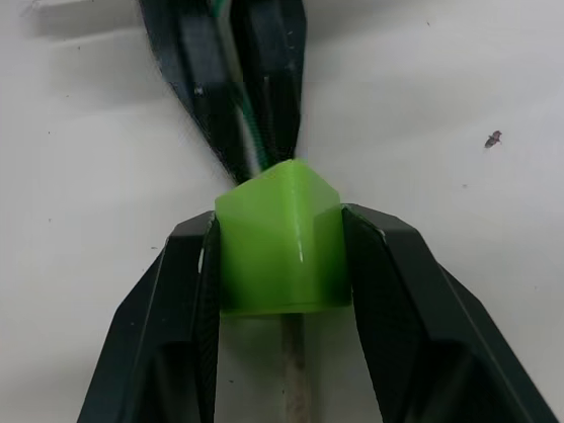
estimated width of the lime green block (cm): 2.7
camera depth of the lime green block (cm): 7.9
